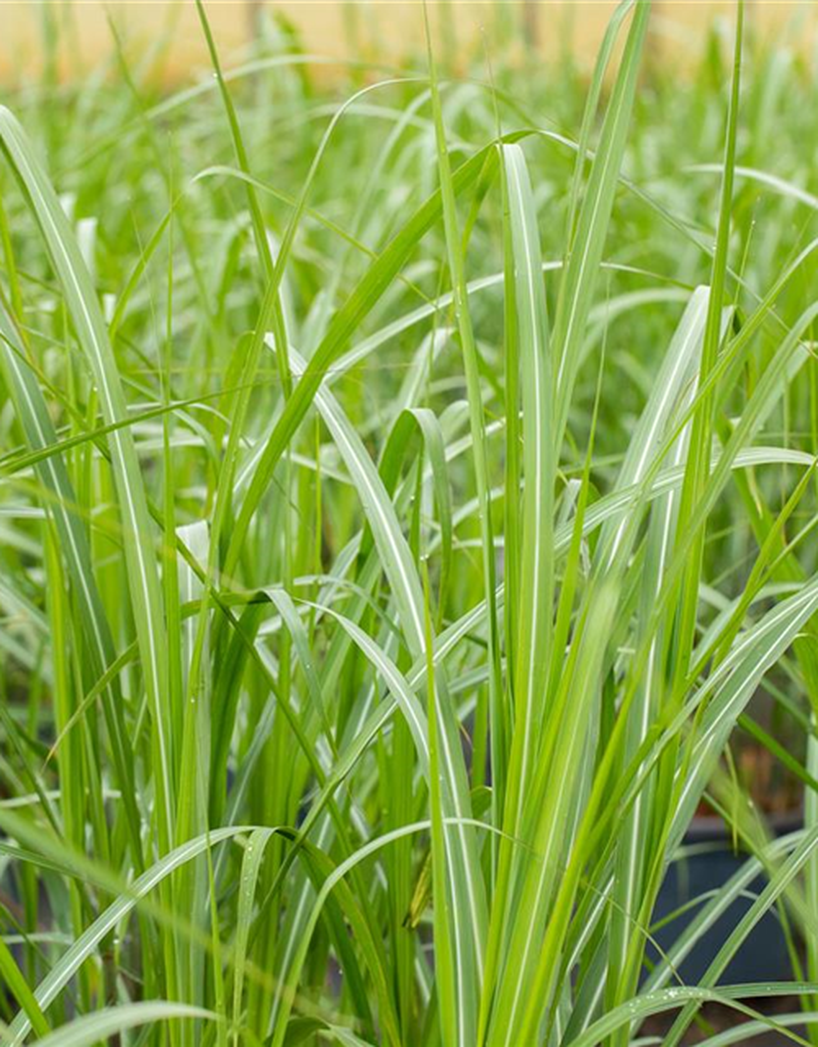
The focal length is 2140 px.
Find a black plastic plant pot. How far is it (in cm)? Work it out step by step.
Position in the image: (705, 880)
Edges: (699, 818), (738, 982)
Apparent size = √((738 - 699)² + (982 - 818)²) = 169 px
Physical size ≈ 13.0 cm
Depth = focal length · physical size / apparent size = 2140 · 13.0 / 169 = 164.6 cm
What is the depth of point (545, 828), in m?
0.936
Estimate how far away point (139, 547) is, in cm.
101.3
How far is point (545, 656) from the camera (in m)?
0.963
